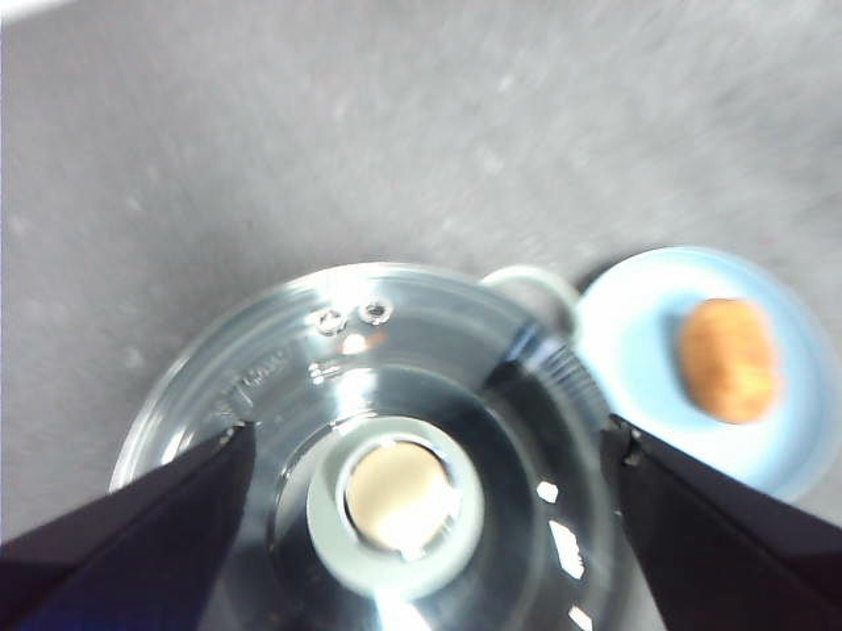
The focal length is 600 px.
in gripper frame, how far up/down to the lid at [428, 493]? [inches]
In gripper coordinates, the vertical correction needed to align with the lid at [428, 493] is 2.9 in down.
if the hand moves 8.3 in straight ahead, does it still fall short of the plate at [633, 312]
yes
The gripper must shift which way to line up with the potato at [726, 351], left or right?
Right, judging by the image.
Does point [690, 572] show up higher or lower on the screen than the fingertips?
In the photo, point [690, 572] appears lower than the fingertips.
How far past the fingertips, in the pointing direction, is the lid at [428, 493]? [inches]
Approximately 3.1 in.
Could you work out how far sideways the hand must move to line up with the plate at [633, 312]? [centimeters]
From here, 15.9 cm to the right.
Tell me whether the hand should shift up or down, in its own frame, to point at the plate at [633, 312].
To aim directly at the plate at [633, 312], the end effector must shift, in its own frame, down.
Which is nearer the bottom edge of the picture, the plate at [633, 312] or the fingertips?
The fingertips are nearer the bottom of the picture than the plate at [633, 312].
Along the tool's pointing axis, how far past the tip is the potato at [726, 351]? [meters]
Close to 0.261 m.
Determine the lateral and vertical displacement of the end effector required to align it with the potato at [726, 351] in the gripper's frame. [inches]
You'd move 8.0 in to the right and 3.7 in down.
